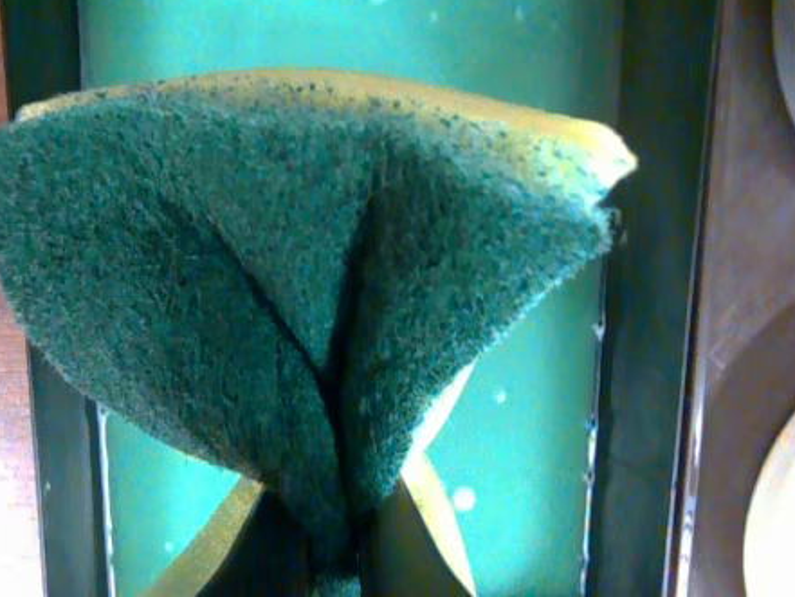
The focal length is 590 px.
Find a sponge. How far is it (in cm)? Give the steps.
Pixel: (280, 235)
Edge pixels: (118, 412), (390, 80)
Span in the image = √((390 − 118)² + (412 − 80)²) = 429 px
Physical span ≈ 5.3 cm
Depth = focal length × physical span ÷ span in the image = 590 × 5.3 ÷ 429 = 7.3 cm
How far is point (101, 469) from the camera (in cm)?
19.7
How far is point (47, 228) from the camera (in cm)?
6.8
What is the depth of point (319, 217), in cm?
6.6
